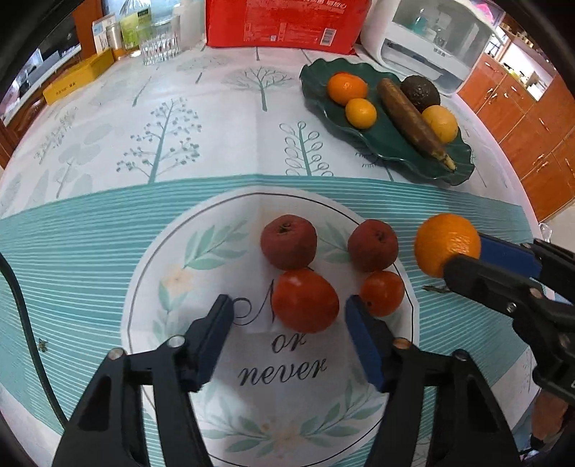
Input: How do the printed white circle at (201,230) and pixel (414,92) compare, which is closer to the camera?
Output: the printed white circle at (201,230)
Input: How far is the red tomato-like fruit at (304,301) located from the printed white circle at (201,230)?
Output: 82 mm
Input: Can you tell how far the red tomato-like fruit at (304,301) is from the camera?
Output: 105 mm
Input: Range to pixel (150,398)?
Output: 93 mm
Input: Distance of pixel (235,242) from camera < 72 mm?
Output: no
